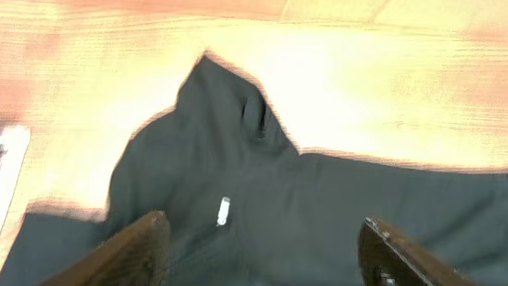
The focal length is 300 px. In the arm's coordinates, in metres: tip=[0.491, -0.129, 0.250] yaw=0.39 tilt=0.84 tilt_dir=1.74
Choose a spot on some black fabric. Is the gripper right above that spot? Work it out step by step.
Black fabric: at (215, 152)
Where the gripper would land: (210, 231)
Error right in the picture ≈ -0.001 m
Error up in the picture ≈ 0.089 m
Picture right, in the arm's axes = (cos(yaw), sin(yaw)) = (cos(0.39), sin(0.39)) = (0.925, 0.380)
Picture up, in the arm's axes = (-sin(yaw), cos(yaw)) = (-0.380, 0.925)
Move = error right × picture right + error up × picture up = -0.001 × (0.925, 0.380) + 0.089 × (-0.380, 0.925) = (-0.035, 0.082) m
Goal = tip + move = (0.491, -0.129) + (-0.035, 0.082) = (0.456, -0.047) m
Length of the move = √((-0.035)² + 0.082²) = 0.089 m
Lined up (within 0.02 m)? 0.089 ≥ 0.02, so no
